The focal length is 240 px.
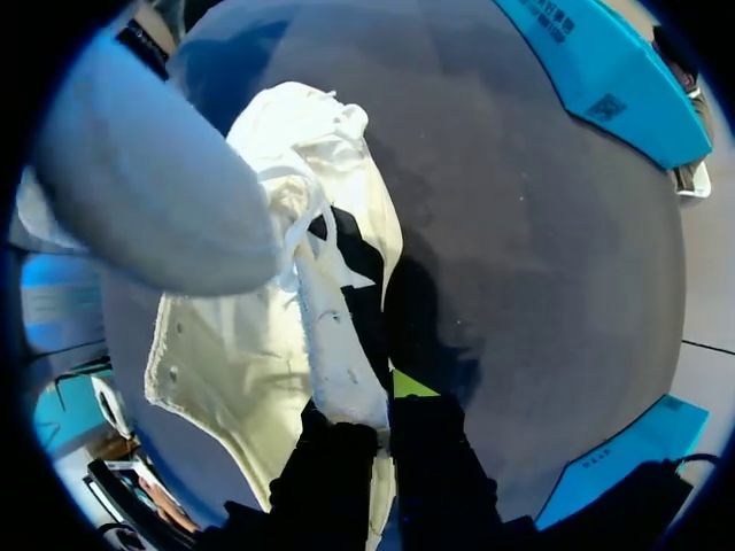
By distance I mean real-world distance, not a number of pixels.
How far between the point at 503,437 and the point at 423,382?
4.03 inches

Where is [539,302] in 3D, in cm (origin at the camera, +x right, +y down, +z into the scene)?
(12.2, 1.6, 16.2)

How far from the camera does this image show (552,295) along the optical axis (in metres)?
0.162

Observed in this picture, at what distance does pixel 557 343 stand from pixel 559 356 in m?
0.013

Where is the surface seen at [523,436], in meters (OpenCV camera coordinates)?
(0.130, 0.144, 0.164)

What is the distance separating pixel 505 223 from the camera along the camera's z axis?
0.161 metres

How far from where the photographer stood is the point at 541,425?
0.163 meters

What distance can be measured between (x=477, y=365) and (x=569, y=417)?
141 mm

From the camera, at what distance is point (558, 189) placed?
0.524 ft

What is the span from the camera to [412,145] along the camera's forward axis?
16.1 centimetres

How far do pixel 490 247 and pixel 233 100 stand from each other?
287mm

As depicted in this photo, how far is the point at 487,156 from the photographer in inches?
6.31

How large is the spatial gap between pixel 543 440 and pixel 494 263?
0.190 metres

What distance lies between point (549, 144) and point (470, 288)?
0.163m

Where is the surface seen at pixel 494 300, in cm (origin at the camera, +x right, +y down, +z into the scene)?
(8.0, 1.3, 16.3)

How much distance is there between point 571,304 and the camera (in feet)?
0.530

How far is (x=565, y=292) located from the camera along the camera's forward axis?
161mm

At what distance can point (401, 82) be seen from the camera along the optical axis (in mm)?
160
